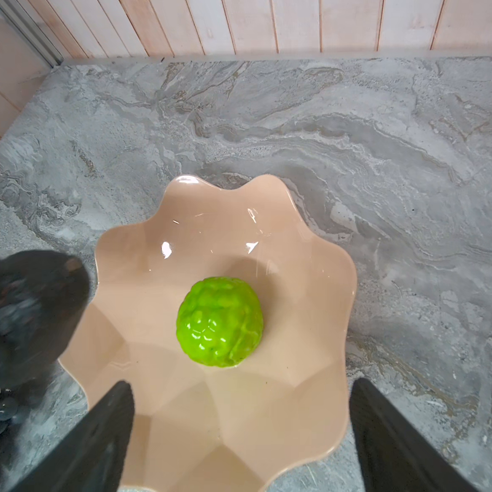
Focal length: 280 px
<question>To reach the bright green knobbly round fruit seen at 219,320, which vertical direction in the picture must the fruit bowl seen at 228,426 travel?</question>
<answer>up</answer>
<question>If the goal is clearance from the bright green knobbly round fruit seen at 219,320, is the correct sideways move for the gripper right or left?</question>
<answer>right</answer>
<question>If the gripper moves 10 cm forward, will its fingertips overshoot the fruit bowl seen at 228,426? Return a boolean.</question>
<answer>True</answer>
